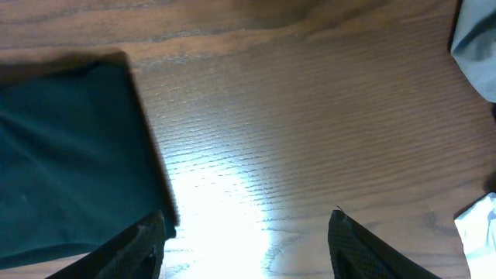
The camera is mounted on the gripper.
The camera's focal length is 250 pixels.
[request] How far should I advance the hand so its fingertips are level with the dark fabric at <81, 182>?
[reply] 11.7 centimetres
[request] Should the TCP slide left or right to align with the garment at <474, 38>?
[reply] right
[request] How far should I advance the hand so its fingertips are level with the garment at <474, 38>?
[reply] 14.1 centimetres
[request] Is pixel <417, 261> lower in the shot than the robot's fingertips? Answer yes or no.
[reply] yes
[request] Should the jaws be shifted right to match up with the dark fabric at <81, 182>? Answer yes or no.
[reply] no
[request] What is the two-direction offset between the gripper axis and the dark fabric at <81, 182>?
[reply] 14.9 centimetres left / 5.9 centimetres down
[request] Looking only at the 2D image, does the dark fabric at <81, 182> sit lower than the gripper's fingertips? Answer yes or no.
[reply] no
